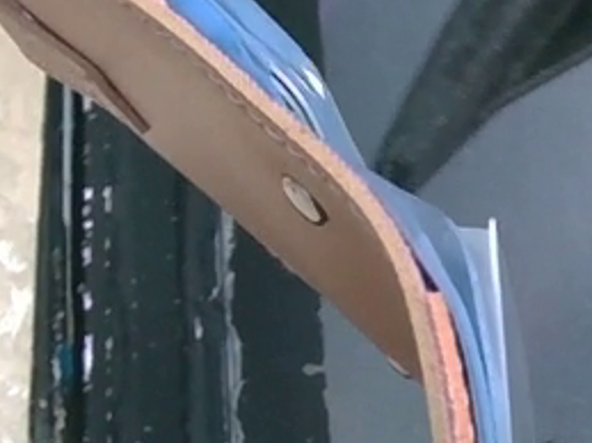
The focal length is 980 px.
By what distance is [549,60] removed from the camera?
164 millimetres

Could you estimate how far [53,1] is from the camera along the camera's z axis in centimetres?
12.5

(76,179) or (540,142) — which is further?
(540,142)

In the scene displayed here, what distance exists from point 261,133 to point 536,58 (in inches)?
2.82

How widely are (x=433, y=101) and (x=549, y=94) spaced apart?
54.1 cm

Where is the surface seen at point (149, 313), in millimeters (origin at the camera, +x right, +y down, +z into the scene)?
(-58, 39, 441)

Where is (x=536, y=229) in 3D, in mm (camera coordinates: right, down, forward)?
(148, 4, 601)

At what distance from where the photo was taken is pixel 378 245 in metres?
0.098

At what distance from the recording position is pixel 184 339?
1.462 ft

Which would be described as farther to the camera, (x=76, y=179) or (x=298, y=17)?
(x=298, y=17)

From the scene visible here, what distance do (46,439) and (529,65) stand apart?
0.974 feet

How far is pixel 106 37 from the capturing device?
12.1 centimetres

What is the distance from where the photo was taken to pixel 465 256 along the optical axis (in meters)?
0.097

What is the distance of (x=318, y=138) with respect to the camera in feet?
0.337

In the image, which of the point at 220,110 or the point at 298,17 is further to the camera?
the point at 298,17

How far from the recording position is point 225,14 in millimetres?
112

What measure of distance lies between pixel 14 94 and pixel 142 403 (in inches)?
5.38

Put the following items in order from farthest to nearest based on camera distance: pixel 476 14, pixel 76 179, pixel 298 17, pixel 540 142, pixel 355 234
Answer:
1. pixel 540 142
2. pixel 298 17
3. pixel 76 179
4. pixel 476 14
5. pixel 355 234

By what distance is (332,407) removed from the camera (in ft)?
1.539

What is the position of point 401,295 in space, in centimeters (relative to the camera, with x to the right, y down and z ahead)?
(1.0, 0.7, 9.6)

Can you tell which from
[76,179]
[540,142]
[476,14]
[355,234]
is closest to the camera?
[355,234]

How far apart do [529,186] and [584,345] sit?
10.7cm
